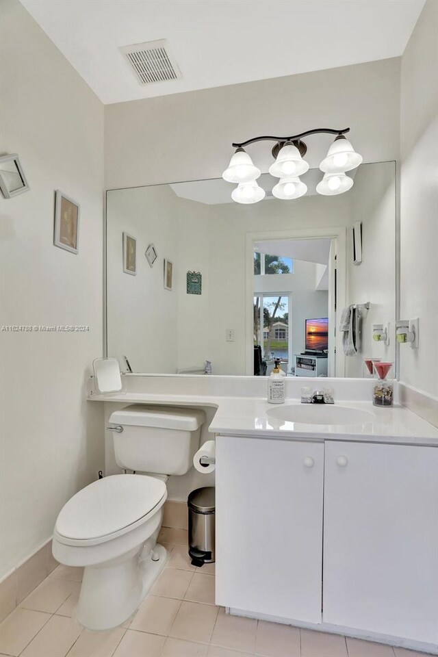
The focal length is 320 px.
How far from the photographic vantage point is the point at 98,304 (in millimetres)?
1860

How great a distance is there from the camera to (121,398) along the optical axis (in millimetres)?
1722

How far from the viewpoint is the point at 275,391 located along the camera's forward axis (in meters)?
1.56

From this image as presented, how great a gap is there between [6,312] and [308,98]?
176cm

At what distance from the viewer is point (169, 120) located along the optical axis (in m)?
1.81

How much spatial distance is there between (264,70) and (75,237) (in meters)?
1.29

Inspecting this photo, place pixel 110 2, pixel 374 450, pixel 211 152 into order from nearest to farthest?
pixel 374 450
pixel 110 2
pixel 211 152

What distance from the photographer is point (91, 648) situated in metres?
1.14

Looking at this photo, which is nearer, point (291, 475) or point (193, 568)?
point (291, 475)

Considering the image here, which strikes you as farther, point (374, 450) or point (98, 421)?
point (98, 421)

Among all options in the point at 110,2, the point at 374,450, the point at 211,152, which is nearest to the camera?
the point at 374,450

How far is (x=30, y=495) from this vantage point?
1.38m

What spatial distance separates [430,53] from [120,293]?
5.80ft

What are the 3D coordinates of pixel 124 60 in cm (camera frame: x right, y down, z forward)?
(-47, -132, 158)

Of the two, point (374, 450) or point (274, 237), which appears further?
point (274, 237)

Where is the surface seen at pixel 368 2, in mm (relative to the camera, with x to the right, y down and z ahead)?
(611, -1333, 1312)

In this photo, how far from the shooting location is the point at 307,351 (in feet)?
5.50

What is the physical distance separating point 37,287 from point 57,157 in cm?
65

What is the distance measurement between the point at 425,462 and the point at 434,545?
0.91 ft

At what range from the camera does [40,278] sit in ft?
4.69

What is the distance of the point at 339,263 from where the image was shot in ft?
5.43

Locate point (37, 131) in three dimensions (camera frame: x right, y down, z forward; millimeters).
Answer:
(-798, -864, 1409)

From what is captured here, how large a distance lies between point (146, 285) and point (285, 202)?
904mm
